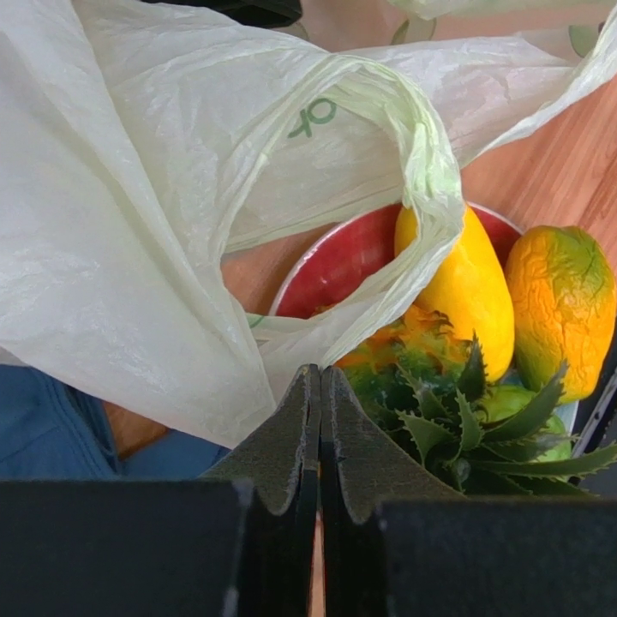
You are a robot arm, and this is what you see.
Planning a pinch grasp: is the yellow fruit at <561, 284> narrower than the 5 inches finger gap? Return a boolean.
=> true
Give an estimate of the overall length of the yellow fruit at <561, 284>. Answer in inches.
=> 4.1
